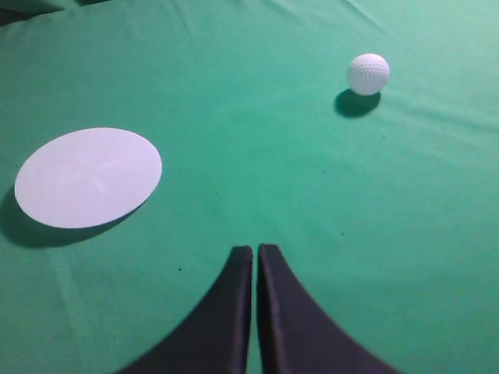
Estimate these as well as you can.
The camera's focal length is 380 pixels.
> the ball near (x=369, y=75) how wide
A) 6.3 cm
B) 3.8 cm
B)
> Work out how far the ball near (x=369, y=75) is from the plate near (x=87, y=176).
A) 26.9 cm
B) 14.5 cm
A)
> Quick one: depth of the ball near (x=369, y=75)?
A) 23.5 cm
B) 15.3 cm
C) 35.9 cm
C)
